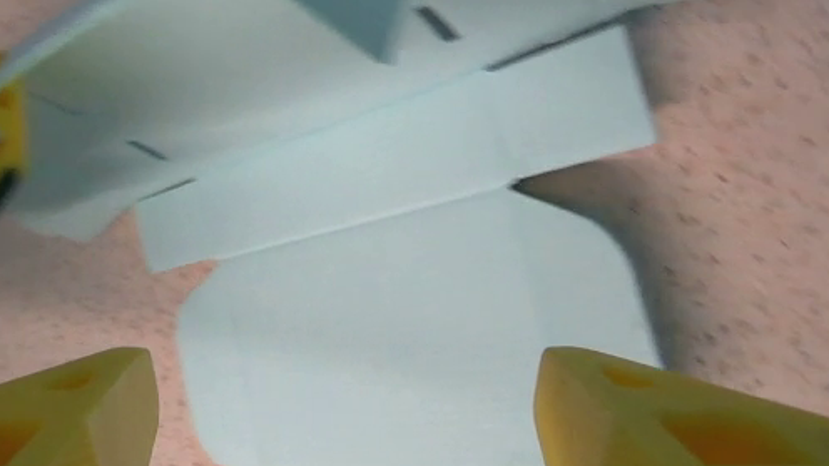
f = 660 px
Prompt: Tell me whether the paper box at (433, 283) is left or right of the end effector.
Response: With respect to the fingers, the paper box at (433, 283) is located on the right.

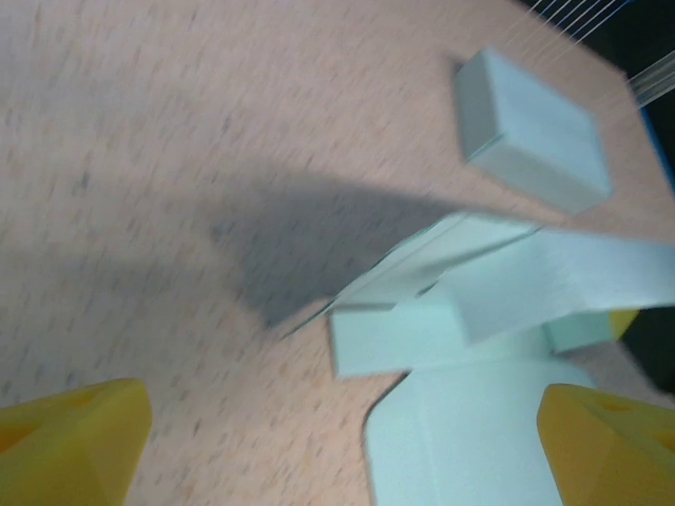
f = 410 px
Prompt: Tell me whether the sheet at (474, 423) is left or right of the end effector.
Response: With respect to the fingers, the sheet at (474, 423) is located on the right.

